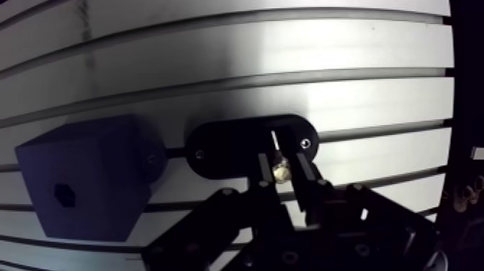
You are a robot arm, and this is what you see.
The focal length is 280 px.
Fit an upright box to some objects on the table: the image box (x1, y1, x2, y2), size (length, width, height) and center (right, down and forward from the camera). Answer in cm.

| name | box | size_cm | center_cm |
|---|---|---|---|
| blue box | [16, 115, 167, 241] | [9.3, 7.5, 7.0] | [-10.7, 2.7, 18.6] |

